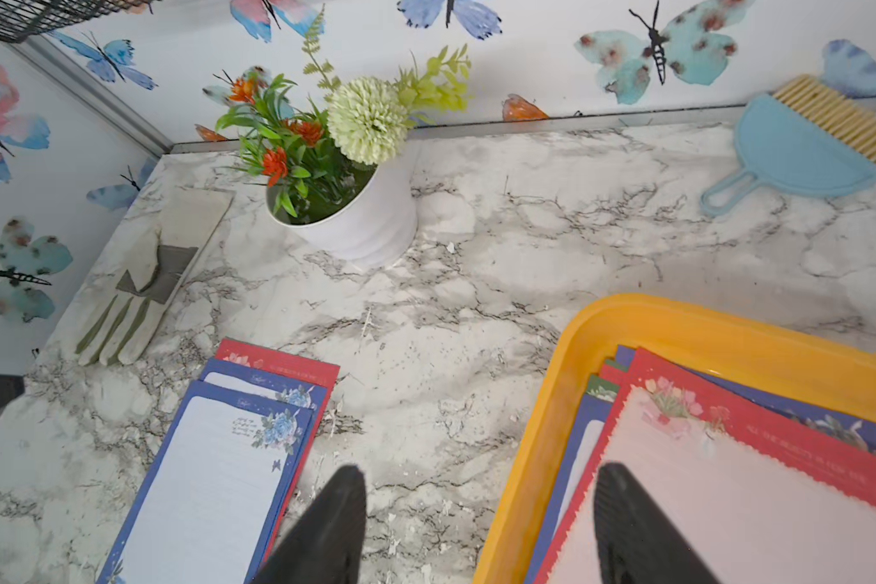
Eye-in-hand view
Euclidean distance, fingertips → the stationery paper at (x=198, y=528), in m? 0.429 metres
